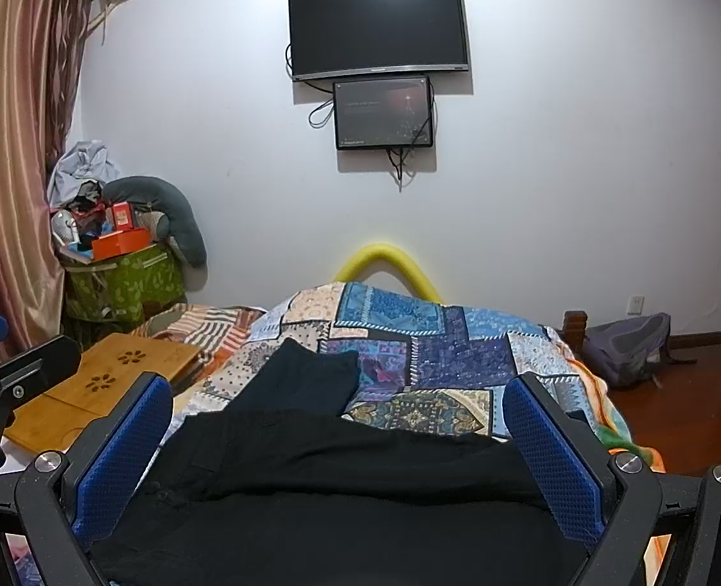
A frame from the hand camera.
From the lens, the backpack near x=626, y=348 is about 1.4 m away.
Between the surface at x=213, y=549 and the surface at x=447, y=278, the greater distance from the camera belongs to the surface at x=447, y=278.
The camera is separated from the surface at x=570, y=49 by 1.3 m.
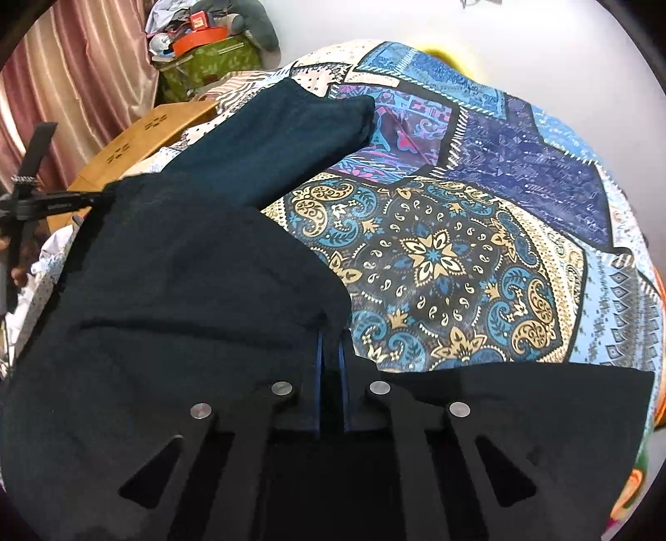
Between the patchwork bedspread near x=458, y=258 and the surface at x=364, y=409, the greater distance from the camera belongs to the patchwork bedspread near x=458, y=258.
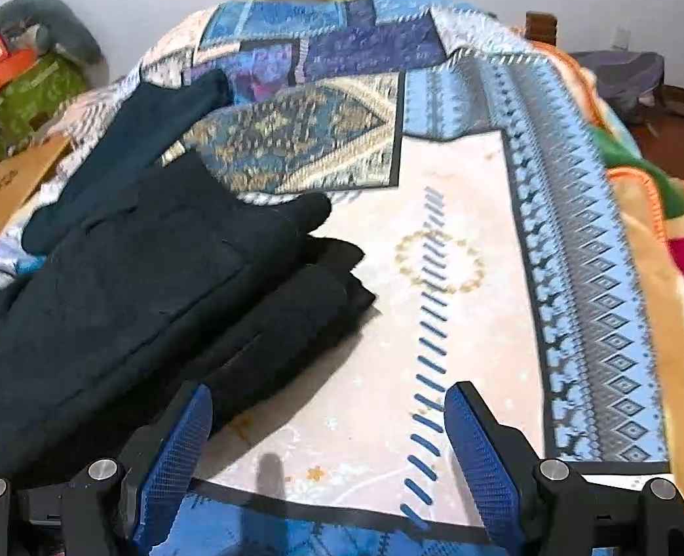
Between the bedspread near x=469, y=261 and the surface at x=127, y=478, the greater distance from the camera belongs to the bedspread near x=469, y=261.
